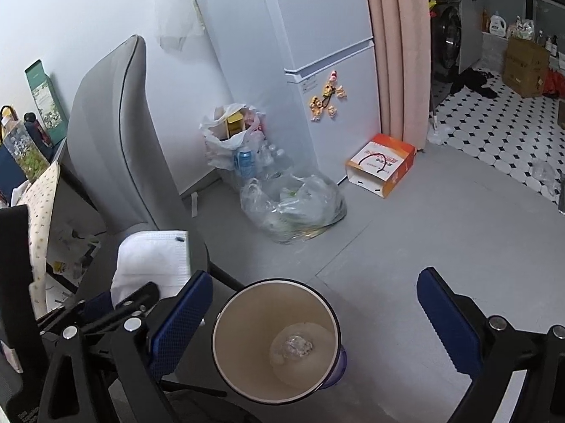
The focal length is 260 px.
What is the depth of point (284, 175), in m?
1.005
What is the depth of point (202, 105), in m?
1.117
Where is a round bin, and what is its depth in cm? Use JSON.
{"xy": [249, 328], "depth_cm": 51.7}
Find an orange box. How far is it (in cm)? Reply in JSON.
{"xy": [377, 167], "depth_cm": 106.8}
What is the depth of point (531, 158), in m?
1.046
